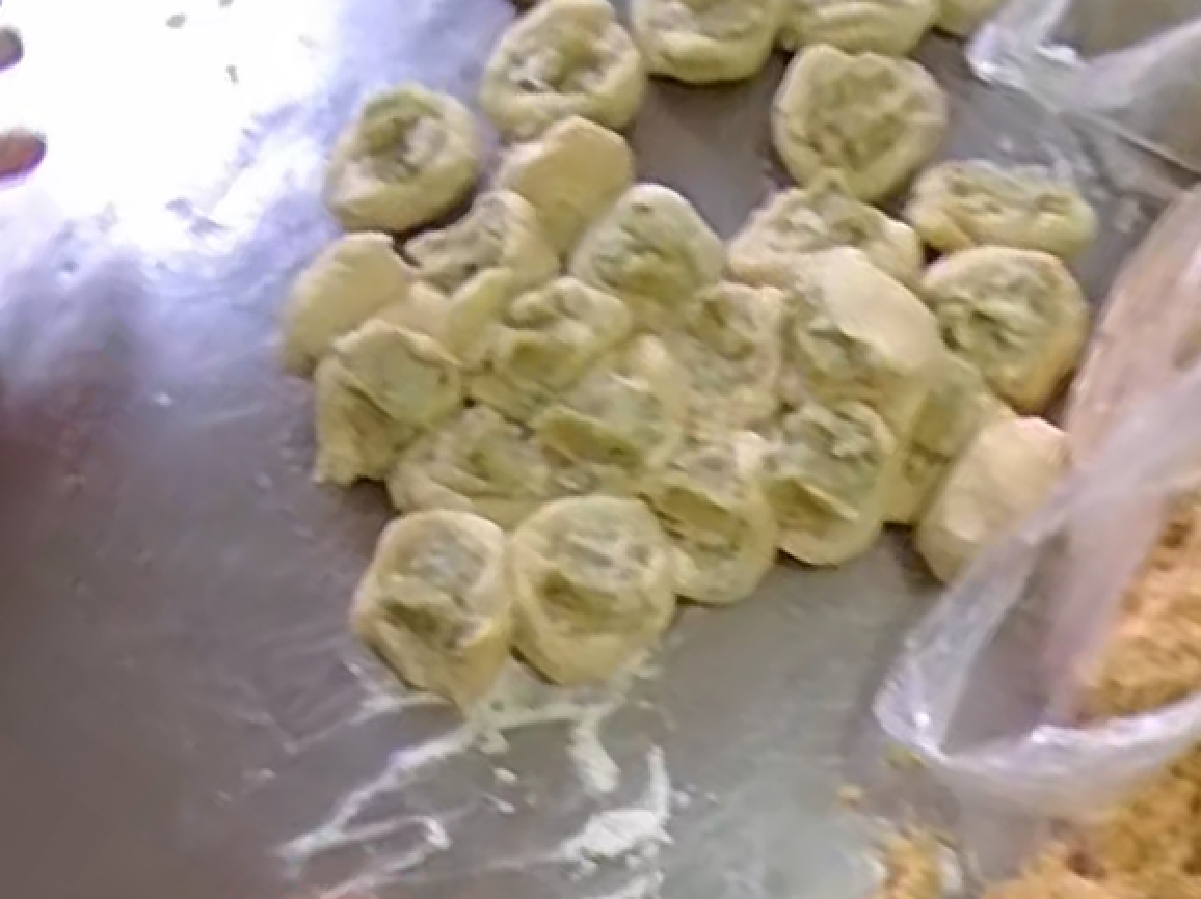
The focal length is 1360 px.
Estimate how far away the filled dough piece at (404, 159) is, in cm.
43.0
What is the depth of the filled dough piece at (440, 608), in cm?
39.1
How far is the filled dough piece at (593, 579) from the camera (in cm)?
39.1
